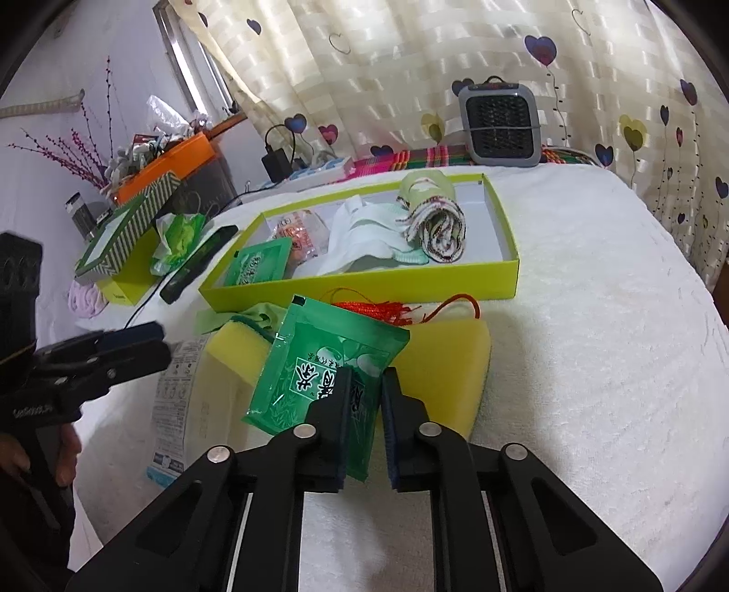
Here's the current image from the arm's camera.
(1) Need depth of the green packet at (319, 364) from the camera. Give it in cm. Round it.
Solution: 12
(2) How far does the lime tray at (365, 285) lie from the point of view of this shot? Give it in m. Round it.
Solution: 0.19
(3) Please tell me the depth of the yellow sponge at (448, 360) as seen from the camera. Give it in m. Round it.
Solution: 0.13
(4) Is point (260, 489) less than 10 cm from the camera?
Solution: Yes.
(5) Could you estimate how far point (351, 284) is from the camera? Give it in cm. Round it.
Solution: 19
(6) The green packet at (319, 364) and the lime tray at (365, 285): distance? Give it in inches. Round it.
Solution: 3
